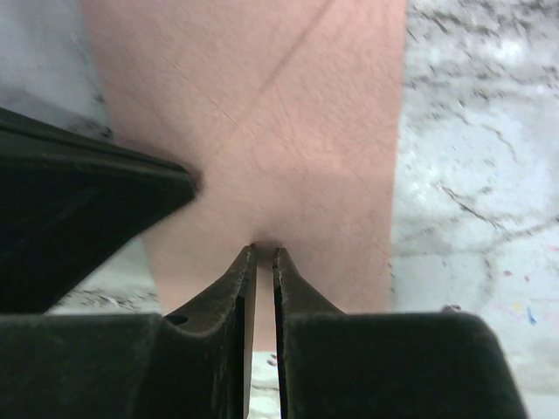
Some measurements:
Work out how far the pink-brown envelope near (288, 131) is from the camera's viewpoint. In centimeters, please. Leave out the unit. Answer: 12.9
I want to know how far the marble table near (472, 175) is from the camera. In centimeters, please. Leave out the unit. Answer: 13.1
Which of the surface at (32, 214) or the surface at (127, 353) is the shorter distance from the camera? Answer: surface at (127, 353)
Depth estimate for the surface at (294, 131), please. In centimeters, please. Leave out the unit. Answer: 12.9
Please report the distance between the lens and the surface at (107, 64). In centimeters, please. Leave out the unit. Answer: 12.6
Distance of the surface at (50, 265) from the lens, in centimeters? Leave out the unit. Answer: 10.8
